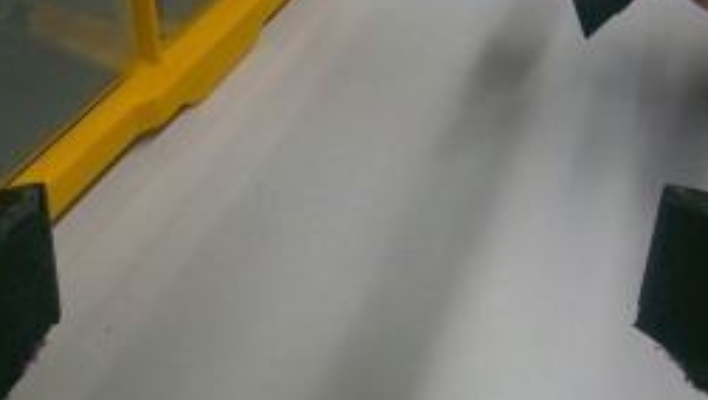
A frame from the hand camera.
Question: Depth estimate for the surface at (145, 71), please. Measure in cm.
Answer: Depth: 22 cm.

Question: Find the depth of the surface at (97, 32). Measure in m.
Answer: Close to 0.19 m.

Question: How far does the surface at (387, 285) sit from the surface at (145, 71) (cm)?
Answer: Estimated: 12 cm.

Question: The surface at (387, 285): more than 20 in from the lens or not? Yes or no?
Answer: no

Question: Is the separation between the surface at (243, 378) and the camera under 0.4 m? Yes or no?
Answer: yes

